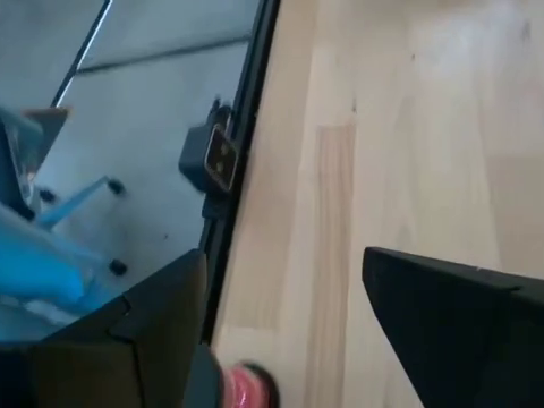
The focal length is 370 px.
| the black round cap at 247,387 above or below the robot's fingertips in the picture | below |
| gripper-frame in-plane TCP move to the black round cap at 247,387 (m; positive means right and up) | [-0.015, -0.125] |
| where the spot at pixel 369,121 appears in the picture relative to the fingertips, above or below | above |
